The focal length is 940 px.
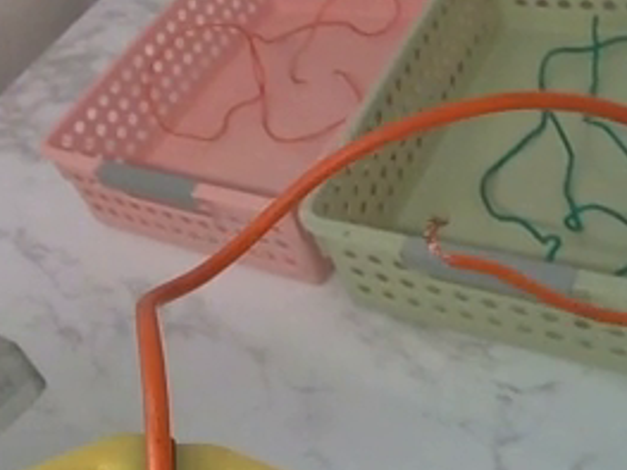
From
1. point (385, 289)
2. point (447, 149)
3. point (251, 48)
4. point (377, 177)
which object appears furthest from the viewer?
point (251, 48)

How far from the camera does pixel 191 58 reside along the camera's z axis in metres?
0.733

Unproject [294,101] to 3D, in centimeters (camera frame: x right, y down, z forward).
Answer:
(-1.5, -10.1, 71.3)

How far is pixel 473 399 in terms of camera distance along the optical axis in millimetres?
507

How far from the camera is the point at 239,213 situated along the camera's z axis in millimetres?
543

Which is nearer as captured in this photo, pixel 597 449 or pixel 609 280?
pixel 609 280

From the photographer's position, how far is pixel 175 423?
54.2cm

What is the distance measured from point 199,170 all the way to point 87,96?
99 mm

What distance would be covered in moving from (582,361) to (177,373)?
0.731ft

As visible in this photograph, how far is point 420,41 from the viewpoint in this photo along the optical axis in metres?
0.597

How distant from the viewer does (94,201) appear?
0.650 m

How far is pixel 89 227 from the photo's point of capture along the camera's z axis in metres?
0.681

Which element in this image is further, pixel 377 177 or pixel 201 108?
pixel 201 108

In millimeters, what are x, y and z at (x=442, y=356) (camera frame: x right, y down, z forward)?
(66, 63, 530)

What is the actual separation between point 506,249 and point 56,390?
283 millimetres

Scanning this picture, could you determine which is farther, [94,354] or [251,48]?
[251,48]

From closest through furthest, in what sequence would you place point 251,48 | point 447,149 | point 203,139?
point 447,149 → point 203,139 → point 251,48

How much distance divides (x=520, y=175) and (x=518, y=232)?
0.046m

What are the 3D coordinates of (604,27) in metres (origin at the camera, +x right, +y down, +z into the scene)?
(0.193, -0.141, 0.661)

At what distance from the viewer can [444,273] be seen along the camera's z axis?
1.549 feet

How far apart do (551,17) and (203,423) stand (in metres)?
0.368

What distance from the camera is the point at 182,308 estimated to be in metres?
0.601

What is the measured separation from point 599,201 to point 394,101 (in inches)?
5.01
